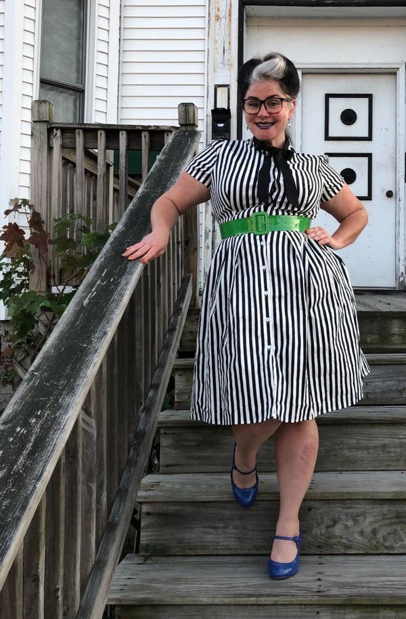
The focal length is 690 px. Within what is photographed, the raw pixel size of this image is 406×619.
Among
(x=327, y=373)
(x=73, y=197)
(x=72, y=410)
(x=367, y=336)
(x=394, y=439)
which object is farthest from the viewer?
(x=73, y=197)

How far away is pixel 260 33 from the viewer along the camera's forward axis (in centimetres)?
550

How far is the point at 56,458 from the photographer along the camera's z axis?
131 cm

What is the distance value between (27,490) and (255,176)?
1201 millimetres

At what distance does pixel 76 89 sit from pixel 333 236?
13.1 feet

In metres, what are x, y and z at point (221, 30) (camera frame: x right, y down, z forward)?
(0.15, -2.20, 5.39)

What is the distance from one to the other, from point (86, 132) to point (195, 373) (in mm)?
2141

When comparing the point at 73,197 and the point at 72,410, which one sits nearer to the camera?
the point at 72,410

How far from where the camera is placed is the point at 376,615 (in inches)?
73.1

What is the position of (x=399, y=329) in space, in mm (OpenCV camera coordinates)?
(945, 94, 3299)

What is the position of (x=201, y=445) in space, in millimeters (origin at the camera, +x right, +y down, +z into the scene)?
(-6, 518, 2613)

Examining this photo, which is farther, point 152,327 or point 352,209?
point 152,327

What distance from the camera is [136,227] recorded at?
2.15 metres

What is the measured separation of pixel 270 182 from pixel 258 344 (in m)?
0.49

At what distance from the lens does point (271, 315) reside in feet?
6.43

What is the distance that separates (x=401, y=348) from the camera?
3.22 meters

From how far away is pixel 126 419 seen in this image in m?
2.29

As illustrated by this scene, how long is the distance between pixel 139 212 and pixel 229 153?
1.15 feet

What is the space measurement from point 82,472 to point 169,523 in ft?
1.62

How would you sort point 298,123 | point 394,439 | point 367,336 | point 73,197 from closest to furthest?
1. point 394,439
2. point 367,336
3. point 73,197
4. point 298,123

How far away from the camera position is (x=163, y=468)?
258 centimetres

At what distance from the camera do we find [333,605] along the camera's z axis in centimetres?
186

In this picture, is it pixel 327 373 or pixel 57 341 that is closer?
pixel 57 341
